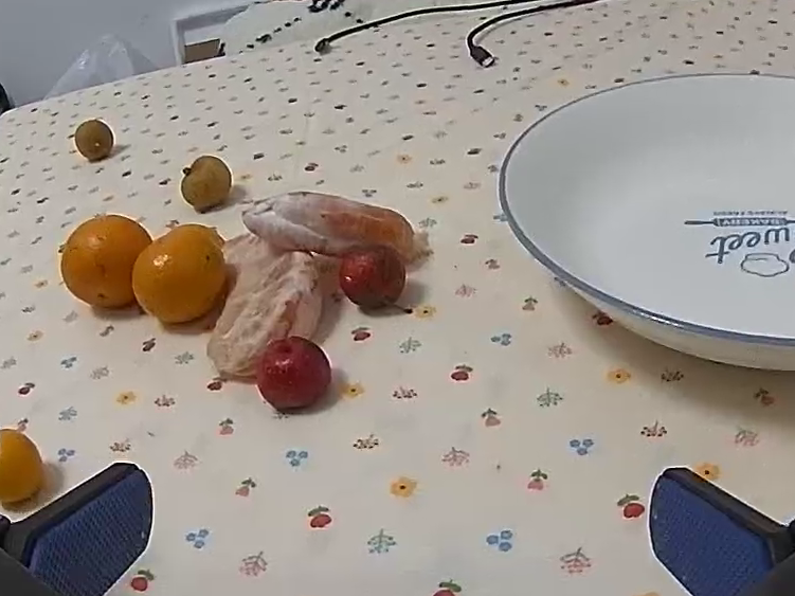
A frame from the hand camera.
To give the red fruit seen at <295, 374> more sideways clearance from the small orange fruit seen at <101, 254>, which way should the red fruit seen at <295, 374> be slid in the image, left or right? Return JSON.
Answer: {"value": "right"}
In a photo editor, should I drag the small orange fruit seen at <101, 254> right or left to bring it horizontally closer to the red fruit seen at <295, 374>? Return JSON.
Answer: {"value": "right"}
